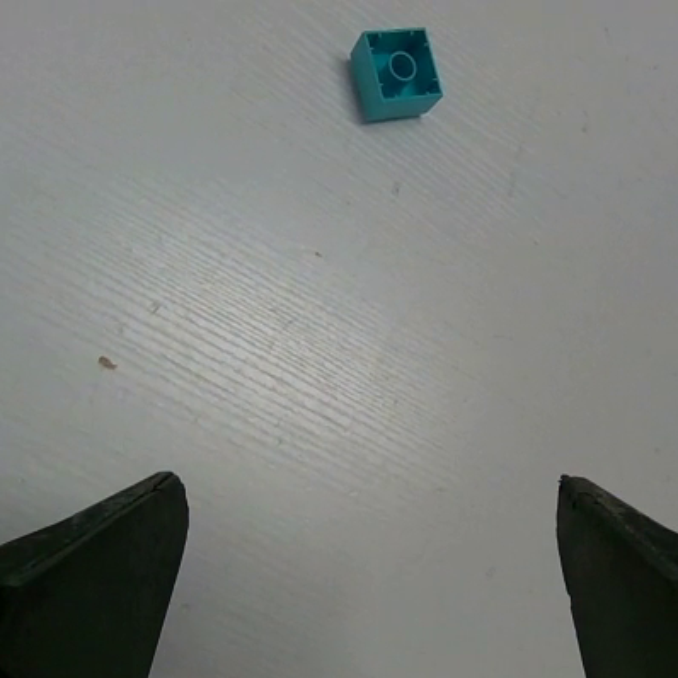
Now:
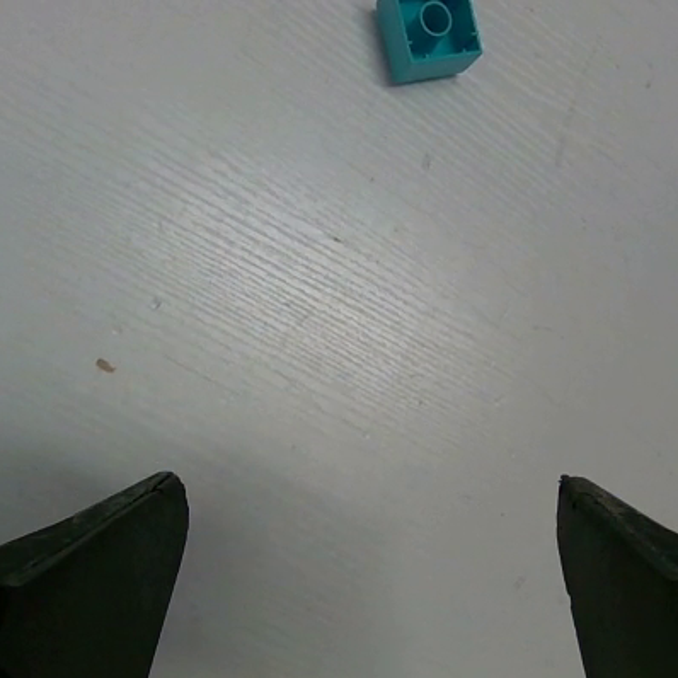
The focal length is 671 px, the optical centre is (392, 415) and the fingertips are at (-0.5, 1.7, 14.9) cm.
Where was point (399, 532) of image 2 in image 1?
[378, 524]
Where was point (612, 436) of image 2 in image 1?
[570, 435]
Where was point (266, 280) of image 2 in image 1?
[255, 288]
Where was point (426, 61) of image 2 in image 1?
[395, 101]
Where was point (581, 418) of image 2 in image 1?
[541, 417]
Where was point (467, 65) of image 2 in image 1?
[430, 107]
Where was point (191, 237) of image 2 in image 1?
[188, 249]
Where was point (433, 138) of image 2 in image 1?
[401, 169]
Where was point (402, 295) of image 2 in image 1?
[377, 305]
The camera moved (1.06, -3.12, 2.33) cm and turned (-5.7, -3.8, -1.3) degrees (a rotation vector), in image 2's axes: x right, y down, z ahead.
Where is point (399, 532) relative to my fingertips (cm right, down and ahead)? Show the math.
Same point in image 1: (378, 524)
Lens distortion: small
With the camera's turn undone = (378, 524) rotated by (5.7, 3.8, 1.3) degrees = (421, 457)
Shift in y = 457 − 532 = -75 px
Pixels from centre = 457 − 415 = 42 px
Depth = (focal length × move down − pixels from centre × move ahead) / shift = (671 × (-3.12) − 42 × 2.33) / (-75) = (-2093.52 − 97.86) / (-75) = -2191.38 / (-75) = 29.2 cm
Right of the camera = (x − centre x) × depth / focal length = (399 − 392) × 29.2 / 671 = 0.3 cm
Down from the camera = (y − centre y) × depth / focal length = (532 − 415) × 29.2 / 671 = 5.1 cm
Offset = (right, down, depth) − fingertips = (0.3, 5.1, 29.2) − (-0.5, 1.7, 14.9) = (0.8, 3.4, 14.3) cm
Between the fingers? no
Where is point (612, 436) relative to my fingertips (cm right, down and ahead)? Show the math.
Same point in image 1: (570, 435)
Lens distortion: small
With the camera's turn undone = (570, 435) rotated by (5.7, 3.8, 1.3) degrees = (619, 373)
Shift in y = 373 − 436 = -63 px
Pixels from centre = 373 − 415 = -42 px
Depth = (focal length × move down − pixels from centre × move ahead) / shift = (671 × (-3.12) − (-42) × 2.33) / (-63) = (-2093.52 − (-97.86)) / (-63) = -1995.66 / (-63) = 31.7 cm
Right of the camera = (x − centre x) × depth / focal length = (612 − 392) × 31.7 / 671 = 10.4 cm
Down from the camera = (y − centre y) × depth / focal length = (436 − 415) × 31.7 / 671 = 1.0 cm
Offset = (right, down, depth) − fingertips = (10.4, 1.0, 31.7) − (-0.5, 1.7, 14.9) = (10.9, -0.7, 16.8) cm
Between the fingers? no
